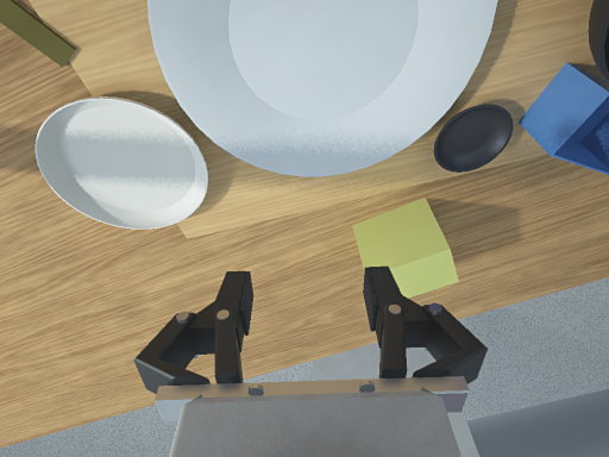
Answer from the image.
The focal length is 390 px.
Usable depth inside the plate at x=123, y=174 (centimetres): 1.4
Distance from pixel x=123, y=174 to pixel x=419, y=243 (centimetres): 30.5
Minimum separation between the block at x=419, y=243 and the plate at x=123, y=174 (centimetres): 17.6
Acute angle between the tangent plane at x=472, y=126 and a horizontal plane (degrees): 0
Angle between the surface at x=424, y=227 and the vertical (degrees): 0
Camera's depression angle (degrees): 44
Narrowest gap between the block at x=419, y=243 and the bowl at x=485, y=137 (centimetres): 4.9
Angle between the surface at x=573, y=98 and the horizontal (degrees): 90
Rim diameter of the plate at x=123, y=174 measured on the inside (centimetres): 14.4
